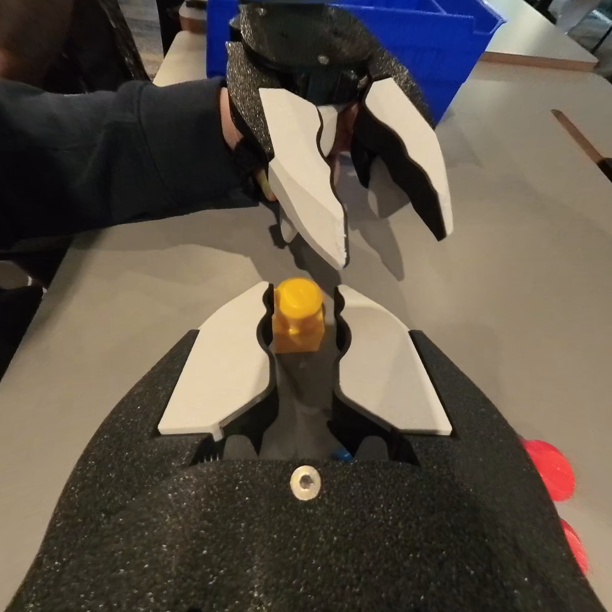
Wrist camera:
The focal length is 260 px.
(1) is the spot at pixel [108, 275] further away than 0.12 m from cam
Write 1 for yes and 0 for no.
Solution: 1
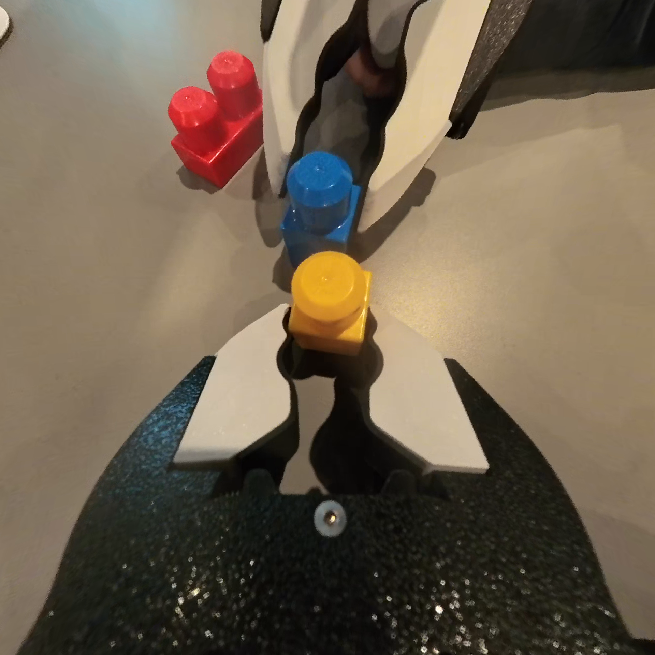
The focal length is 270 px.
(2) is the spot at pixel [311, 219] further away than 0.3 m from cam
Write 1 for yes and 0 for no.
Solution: 0
